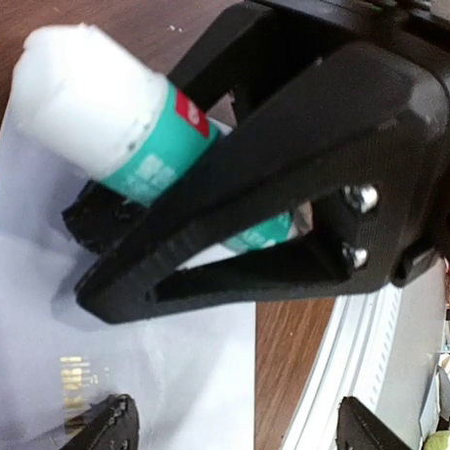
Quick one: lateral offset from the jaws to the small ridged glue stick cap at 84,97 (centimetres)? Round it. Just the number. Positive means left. 2
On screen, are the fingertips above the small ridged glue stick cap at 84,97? no
